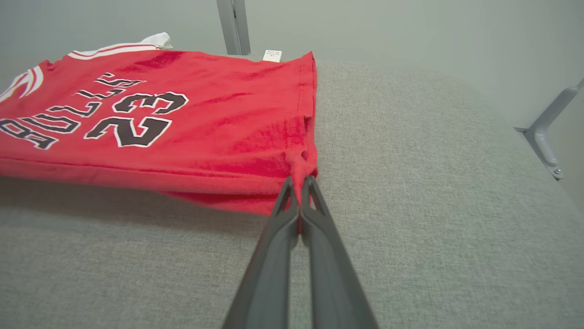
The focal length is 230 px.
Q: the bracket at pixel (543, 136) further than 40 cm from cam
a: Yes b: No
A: a
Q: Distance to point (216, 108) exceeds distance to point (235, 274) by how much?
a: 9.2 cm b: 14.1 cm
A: a
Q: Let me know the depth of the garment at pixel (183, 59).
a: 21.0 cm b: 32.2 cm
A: b
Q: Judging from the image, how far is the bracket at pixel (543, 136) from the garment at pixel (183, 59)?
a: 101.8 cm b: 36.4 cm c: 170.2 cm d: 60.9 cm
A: a
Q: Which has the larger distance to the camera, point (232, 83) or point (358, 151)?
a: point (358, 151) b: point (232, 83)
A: b
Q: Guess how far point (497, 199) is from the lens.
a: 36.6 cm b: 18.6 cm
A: b
